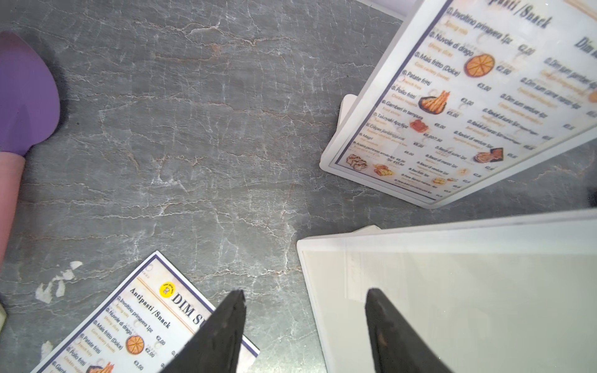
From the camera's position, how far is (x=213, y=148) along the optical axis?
0.776 feet

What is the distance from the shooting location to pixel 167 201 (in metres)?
0.217

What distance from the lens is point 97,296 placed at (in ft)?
0.625

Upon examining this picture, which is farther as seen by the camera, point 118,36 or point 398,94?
point 118,36

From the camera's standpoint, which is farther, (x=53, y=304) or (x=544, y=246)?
(x=53, y=304)

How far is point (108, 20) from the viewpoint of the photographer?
0.774 ft

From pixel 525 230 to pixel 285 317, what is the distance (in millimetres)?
213

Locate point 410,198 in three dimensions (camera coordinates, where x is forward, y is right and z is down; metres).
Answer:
(0.271, 0.141, 0.018)

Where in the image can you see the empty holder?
(468, 290)

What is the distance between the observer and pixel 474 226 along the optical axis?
8.3cm

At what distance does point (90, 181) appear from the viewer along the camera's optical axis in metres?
0.205

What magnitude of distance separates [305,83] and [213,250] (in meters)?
0.222

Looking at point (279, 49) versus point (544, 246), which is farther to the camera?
point (279, 49)

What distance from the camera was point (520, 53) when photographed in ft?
0.409

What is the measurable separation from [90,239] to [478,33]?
337mm

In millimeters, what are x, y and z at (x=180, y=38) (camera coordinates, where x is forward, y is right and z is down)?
(251, -144, -163)

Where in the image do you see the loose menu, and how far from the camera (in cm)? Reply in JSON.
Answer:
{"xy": [145, 323], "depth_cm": 19.4}

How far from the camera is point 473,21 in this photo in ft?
0.386

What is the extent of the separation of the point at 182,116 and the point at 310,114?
15.1 cm
